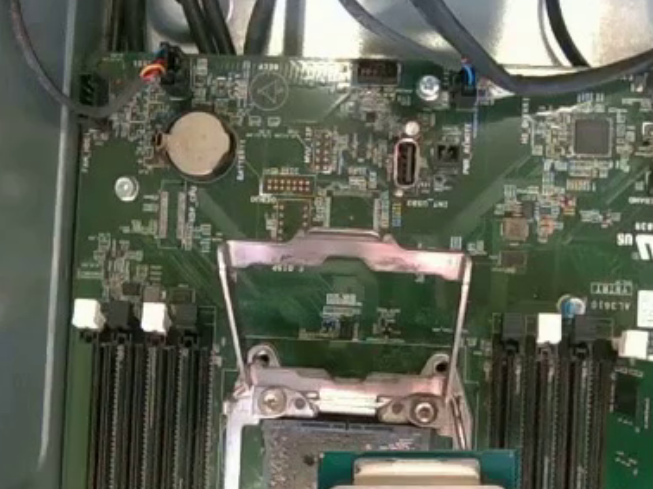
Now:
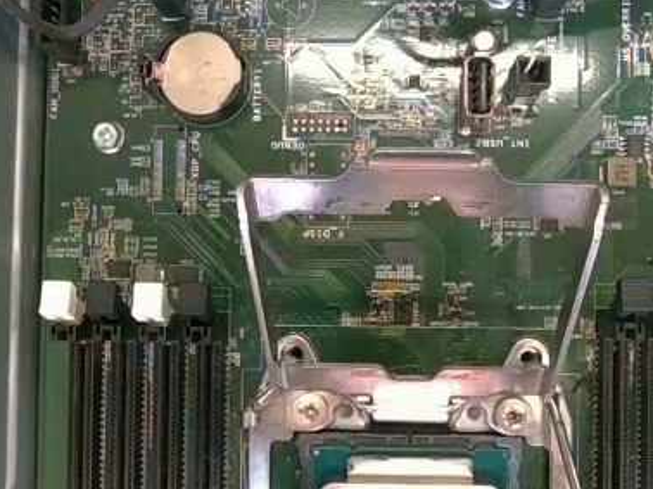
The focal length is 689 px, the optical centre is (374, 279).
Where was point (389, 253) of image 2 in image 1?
[337, 284]
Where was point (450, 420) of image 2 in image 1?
[378, 413]
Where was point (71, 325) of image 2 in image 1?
[95, 332]
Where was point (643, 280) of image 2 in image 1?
[519, 314]
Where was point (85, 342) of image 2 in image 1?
[104, 345]
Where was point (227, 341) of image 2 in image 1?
[211, 347]
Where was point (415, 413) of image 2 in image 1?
[351, 407]
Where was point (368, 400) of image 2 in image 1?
[316, 396]
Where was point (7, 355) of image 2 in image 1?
[45, 352]
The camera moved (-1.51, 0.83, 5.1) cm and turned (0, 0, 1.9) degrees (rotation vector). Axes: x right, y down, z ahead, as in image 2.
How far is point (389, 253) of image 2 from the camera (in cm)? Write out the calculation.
In image 1: (337, 284)
Lens distortion: small
Without the rotation = (337, 284) rotated by (0, 0, -1.9) degrees = (337, 285)
Disparity in x = 337 - 389 = -52 px
Pixels from centre = 337 - 374 = -37 px
Depth = (focal length * move right - pixels from centre * move ahead) / disparity = (689 * (-1.51) - (-37) * 5.1) / (-52) = (-1040.39 - (-188.7)) / (-52) = -851.69 / (-52) = 16.4 cm
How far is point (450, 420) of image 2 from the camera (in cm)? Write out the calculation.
In image 1: (378, 413)
Lens distortion: small
Without the rotation = (378, 413) rotated by (0, 0, -1.9) degrees = (382, 413)
Disparity in x = 382 - 450 = -68 px
Pixels from centre = 382 - 374 = 8 px
Depth = (focal length * move right - pixels from centre * move ahead) / disparity = (689 * (-1.51) - 8 * 5.1) / (-68) = (-1040.39 - 40.8) / (-68) = -1081.19 / (-68) = 15.9 cm
